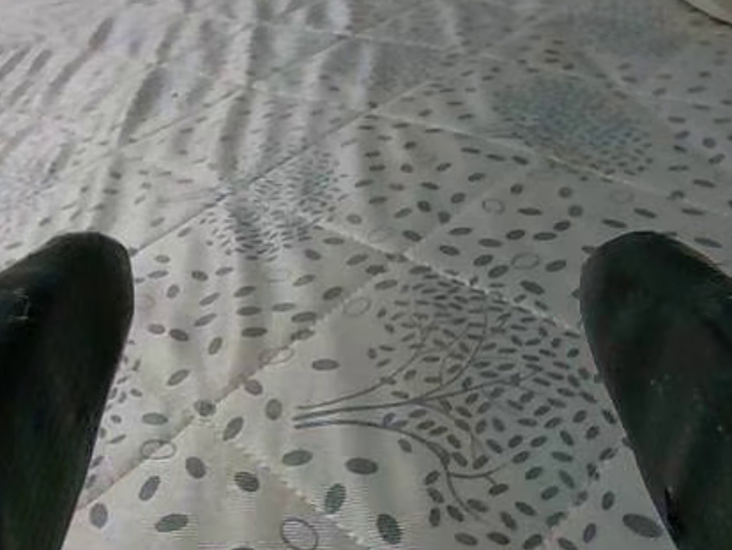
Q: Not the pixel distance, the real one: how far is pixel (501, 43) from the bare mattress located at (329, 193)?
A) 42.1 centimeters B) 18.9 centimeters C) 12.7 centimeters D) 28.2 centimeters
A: B
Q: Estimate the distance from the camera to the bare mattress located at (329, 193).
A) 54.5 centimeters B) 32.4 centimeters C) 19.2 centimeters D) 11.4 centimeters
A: B
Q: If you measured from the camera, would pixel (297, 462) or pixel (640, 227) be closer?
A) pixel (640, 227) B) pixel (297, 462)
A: B
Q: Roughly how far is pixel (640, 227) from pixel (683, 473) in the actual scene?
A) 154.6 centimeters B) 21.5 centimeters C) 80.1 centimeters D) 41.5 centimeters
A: B
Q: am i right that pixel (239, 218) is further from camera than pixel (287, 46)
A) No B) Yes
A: A
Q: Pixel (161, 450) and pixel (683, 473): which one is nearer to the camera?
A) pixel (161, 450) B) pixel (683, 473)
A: B
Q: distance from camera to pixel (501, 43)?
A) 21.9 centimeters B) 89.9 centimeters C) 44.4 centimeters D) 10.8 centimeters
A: C
